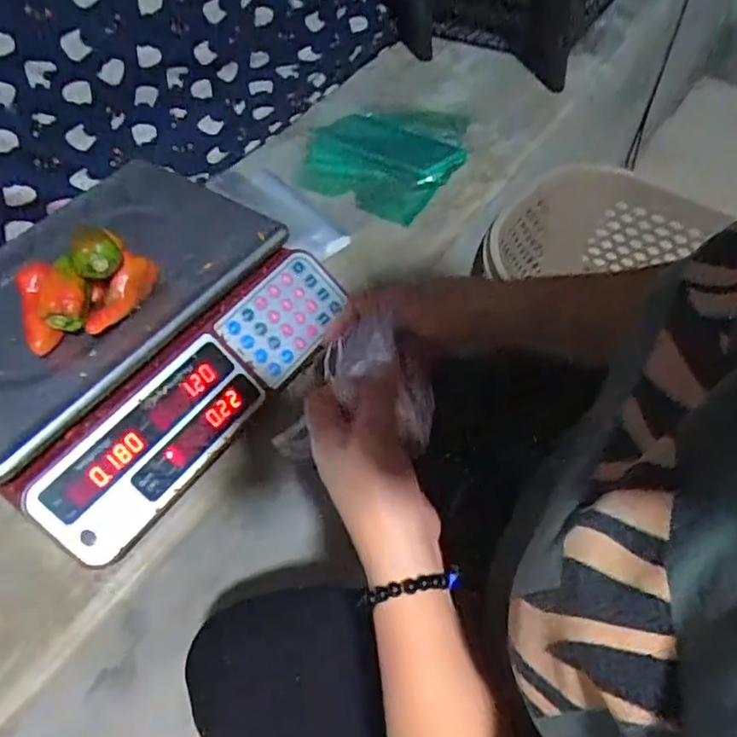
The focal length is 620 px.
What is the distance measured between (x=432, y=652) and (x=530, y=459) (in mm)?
165

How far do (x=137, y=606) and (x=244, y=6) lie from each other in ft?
2.305

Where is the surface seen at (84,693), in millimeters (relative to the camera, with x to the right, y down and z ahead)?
(-244, 280, 530)

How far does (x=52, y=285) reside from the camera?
501 mm

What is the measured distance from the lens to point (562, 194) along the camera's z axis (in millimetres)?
878

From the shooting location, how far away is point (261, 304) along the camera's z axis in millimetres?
591

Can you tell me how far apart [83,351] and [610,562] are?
1.515 feet

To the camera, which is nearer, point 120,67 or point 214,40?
point 120,67

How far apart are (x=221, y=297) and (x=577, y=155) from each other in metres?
0.587

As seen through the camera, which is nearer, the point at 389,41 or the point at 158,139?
the point at 158,139

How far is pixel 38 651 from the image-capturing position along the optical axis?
1.596 ft

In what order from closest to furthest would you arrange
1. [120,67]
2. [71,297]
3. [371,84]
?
1. [71,297]
2. [120,67]
3. [371,84]

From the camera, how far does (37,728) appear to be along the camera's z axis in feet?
1.628

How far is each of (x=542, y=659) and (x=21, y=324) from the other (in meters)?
0.516

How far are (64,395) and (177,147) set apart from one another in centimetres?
48.3

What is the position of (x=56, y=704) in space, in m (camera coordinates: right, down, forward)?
(-0.254, 0.274, 0.503)

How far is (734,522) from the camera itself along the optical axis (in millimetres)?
179

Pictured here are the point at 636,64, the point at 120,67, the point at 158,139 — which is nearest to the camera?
the point at 120,67

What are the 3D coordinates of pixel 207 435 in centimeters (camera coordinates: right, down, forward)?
(-14.3, 6.0, 54.9)

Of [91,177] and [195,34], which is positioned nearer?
[91,177]

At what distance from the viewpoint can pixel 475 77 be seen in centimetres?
91.1

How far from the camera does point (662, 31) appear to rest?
1030 mm

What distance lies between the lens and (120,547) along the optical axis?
498 millimetres
